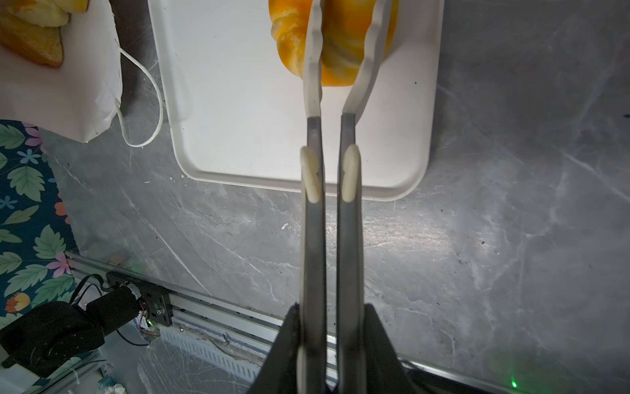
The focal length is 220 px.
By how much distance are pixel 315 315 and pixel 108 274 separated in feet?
2.05

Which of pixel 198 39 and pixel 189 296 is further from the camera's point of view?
pixel 189 296

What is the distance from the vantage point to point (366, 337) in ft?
0.22

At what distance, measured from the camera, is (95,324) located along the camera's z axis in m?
0.36

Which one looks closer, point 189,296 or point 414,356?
point 414,356

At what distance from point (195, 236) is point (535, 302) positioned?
1.324ft

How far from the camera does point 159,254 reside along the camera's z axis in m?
0.39

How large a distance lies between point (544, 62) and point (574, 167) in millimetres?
69

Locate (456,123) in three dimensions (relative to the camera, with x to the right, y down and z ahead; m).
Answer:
(0.097, -0.048, 0.171)

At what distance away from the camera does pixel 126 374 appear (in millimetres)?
562

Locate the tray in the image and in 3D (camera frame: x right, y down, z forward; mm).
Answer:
[239, 102], at (-100, -91, 243)

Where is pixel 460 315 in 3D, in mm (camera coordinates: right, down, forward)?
(119, 107, 203)

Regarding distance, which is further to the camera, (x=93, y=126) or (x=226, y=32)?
(x=93, y=126)

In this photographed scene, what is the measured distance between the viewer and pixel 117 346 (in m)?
0.55

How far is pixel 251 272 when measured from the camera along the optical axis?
303 millimetres

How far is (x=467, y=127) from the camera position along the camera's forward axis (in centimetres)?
16.9

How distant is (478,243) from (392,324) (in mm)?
119

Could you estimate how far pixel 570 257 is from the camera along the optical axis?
0.16 meters

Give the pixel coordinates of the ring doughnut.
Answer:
[340, 41]
